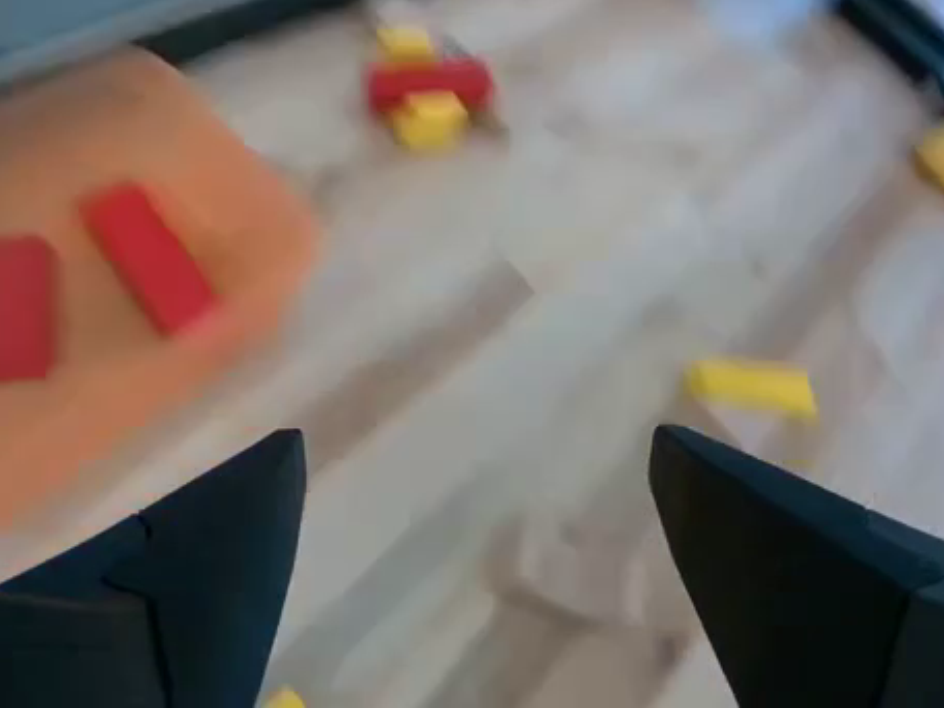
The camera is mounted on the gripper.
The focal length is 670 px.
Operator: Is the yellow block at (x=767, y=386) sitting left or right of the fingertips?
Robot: Right.
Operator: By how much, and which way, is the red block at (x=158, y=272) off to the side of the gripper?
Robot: Left by 12.9 centimetres.
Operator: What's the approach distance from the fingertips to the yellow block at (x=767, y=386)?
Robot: 25.1 centimetres.
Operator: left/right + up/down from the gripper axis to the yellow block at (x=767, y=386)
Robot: Right by 18.7 centimetres, down by 9.7 centimetres.
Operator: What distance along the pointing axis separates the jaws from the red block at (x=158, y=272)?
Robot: 20.1 centimetres.
